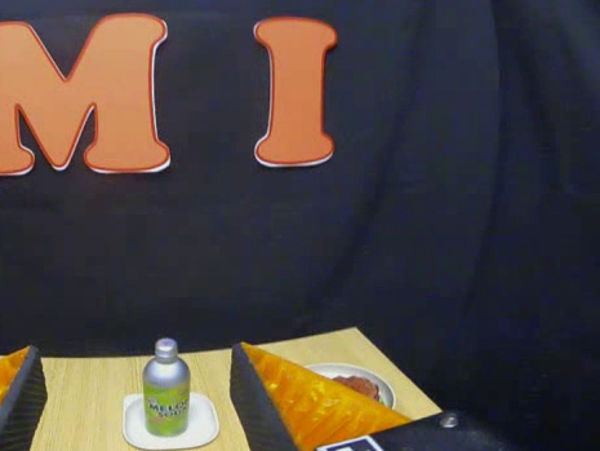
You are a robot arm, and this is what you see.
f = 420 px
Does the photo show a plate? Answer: yes
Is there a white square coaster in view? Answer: yes
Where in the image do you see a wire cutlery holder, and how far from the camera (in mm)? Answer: no wire cutlery holder in view
